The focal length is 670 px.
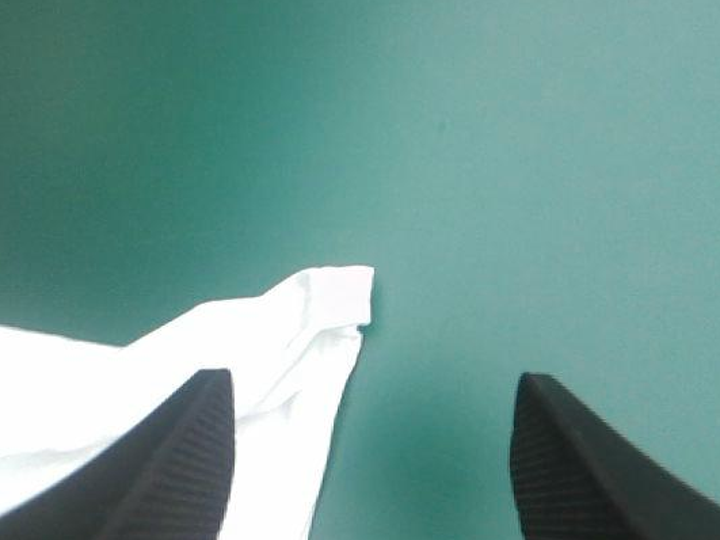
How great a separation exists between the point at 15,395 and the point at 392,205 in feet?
0.586

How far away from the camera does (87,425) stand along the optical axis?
0.283 meters

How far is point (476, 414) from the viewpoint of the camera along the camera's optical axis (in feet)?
0.895

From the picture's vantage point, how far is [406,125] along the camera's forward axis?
29.6 centimetres

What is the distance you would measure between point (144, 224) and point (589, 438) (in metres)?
0.245

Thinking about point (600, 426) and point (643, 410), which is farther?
point (643, 410)

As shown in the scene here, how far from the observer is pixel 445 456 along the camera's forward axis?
27.1cm

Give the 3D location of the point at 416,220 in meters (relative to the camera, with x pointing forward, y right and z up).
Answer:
(0.288, 0.025, 0.021)

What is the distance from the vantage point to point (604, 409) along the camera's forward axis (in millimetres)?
268

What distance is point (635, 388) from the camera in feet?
0.882

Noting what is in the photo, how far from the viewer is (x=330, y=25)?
1.009ft

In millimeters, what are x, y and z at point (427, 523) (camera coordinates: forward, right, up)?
(268, 27, -99)

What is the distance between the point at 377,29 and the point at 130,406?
0.649 feet

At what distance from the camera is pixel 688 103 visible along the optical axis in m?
0.286

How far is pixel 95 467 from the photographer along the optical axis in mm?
86

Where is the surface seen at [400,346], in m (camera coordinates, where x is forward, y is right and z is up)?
(0.280, 0.017, -0.032)

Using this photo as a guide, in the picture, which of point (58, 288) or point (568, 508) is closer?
point (568, 508)

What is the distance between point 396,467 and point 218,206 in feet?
0.441

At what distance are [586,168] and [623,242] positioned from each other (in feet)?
0.114

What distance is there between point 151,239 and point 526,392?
0.735 ft
